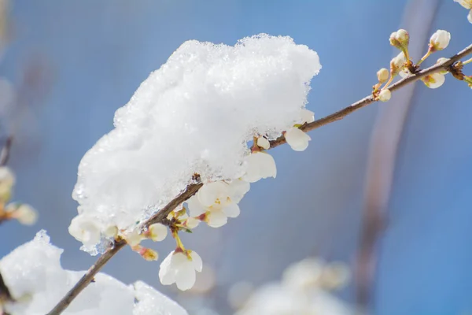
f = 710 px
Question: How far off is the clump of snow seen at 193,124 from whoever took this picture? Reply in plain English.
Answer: The clump of snow seen at 193,124 is at a depth of 8.6 inches.

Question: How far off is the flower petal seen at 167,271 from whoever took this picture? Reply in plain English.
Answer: The flower petal seen at 167,271 is at a depth of 9.3 inches.

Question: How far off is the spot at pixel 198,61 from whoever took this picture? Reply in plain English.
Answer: The spot at pixel 198,61 is at a depth of 9.2 inches.

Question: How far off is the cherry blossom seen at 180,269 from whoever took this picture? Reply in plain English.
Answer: The cherry blossom seen at 180,269 is at a depth of 9.3 inches.

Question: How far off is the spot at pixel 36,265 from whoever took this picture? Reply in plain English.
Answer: The spot at pixel 36,265 is at a depth of 9.3 inches.

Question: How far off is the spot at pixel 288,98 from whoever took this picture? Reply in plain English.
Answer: The spot at pixel 288,98 is at a depth of 8.8 inches.

